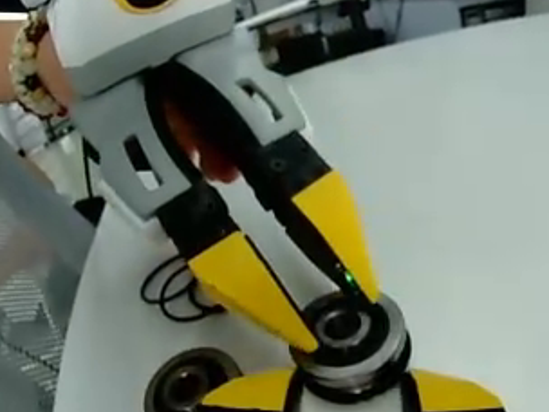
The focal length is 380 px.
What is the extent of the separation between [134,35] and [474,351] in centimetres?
16.4

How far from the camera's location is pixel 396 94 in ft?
1.24

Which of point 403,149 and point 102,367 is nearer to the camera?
point 102,367

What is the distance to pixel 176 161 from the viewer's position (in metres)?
0.14

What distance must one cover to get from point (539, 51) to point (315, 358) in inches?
19.86

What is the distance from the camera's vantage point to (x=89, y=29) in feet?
0.34

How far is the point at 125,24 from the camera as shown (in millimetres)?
109

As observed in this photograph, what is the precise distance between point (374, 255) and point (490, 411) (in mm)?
114

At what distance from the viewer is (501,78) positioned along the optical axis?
339 millimetres

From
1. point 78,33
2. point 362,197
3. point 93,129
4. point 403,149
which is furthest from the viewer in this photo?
point 403,149

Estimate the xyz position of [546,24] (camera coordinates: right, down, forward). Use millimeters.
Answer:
(510, -354, 537)

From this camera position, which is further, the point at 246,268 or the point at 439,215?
the point at 439,215

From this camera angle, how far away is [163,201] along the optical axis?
12.9cm

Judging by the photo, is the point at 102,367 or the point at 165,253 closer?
the point at 102,367

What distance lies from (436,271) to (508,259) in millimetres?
35

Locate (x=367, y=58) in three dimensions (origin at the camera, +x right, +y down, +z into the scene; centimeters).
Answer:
(14.5, -24.0, 57.5)

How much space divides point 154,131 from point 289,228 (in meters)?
0.06

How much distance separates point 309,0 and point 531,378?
685mm

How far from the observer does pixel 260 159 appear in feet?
0.46

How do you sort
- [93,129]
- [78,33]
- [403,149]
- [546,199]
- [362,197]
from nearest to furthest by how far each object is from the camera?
[78,33] → [93,129] → [546,199] → [362,197] → [403,149]

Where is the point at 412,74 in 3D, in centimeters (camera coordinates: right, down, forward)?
(16.8, -16.3, 43.2)

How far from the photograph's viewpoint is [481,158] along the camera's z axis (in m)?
0.23

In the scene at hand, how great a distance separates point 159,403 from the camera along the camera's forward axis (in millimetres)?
123
